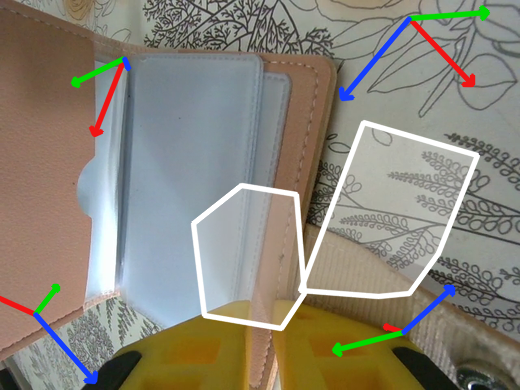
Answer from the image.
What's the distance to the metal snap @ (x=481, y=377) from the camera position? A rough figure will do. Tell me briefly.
Estimated at 6 cm.

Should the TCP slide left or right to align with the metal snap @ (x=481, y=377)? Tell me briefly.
Right, that's it.

